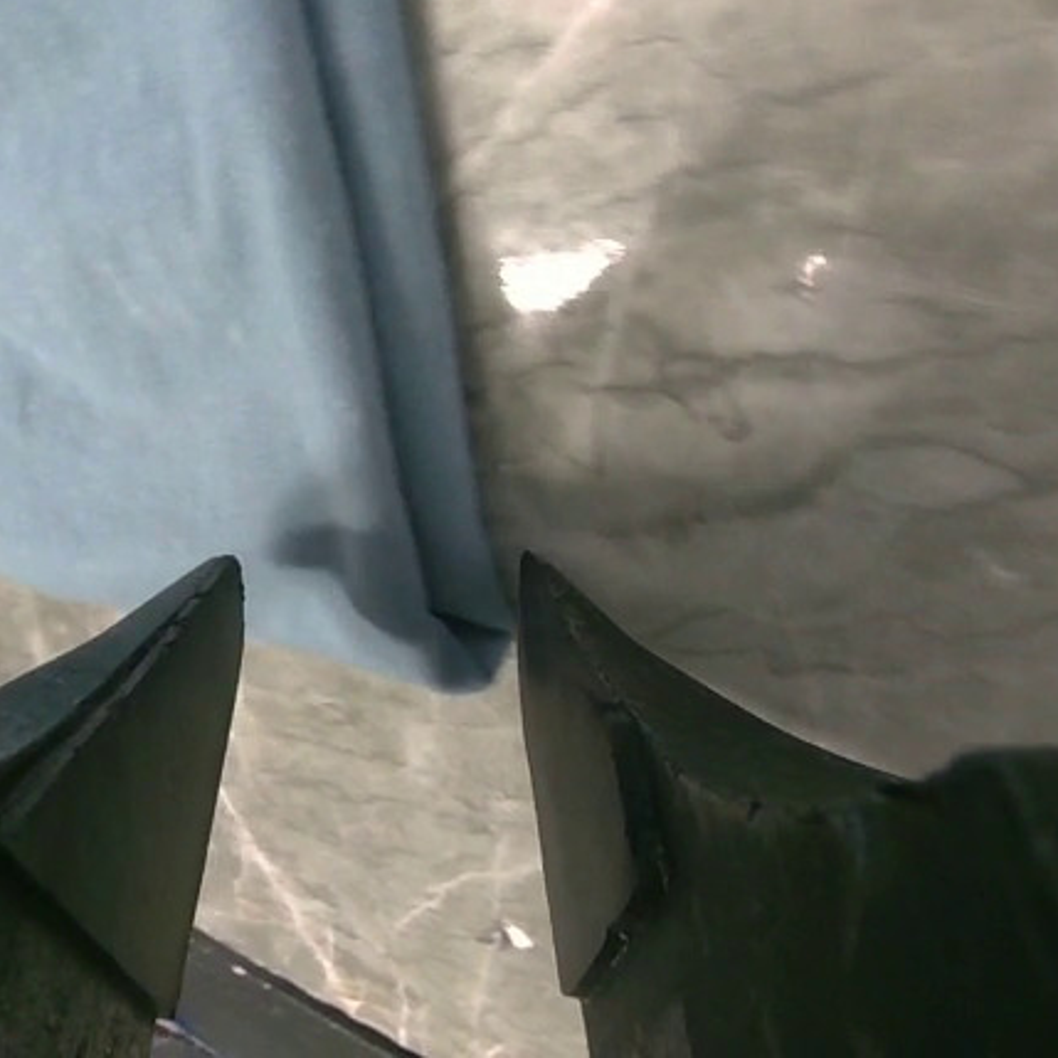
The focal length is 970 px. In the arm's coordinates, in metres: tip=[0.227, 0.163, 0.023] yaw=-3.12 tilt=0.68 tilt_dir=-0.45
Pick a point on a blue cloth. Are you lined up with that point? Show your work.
Blue cloth: pixel (23, 181)
Going straight down, the gripper lands at: (408, 555)
Offset right in the picture ≈ -0.082 m
Offset up in the picture ≈ 0.046 m
Picture right, in the arm's axes = (cos(yaw), sin(yaw)) = (cos(-3.12), sin(-3.12)) = (-1.000, -0.022)
Picture up, in the arm's axes = (-sin(yaw), cos(yaw)) = (0.022, -1.000)
Move = offset right × picture right + offset up × picture up = -0.082 × (-1.000, -0.022) + 0.046 × (0.022, -1.000) = (0.083, -0.044) m
New position = tip + move = (0.227, 0.163) + (0.083, -0.044) = (0.310, 0.119) m
Length of the move = √(0.083² + (-0.044)²) = 0.094 m
Lined up (within 0.02 m)? 0.094 ≥ 0.02, so no
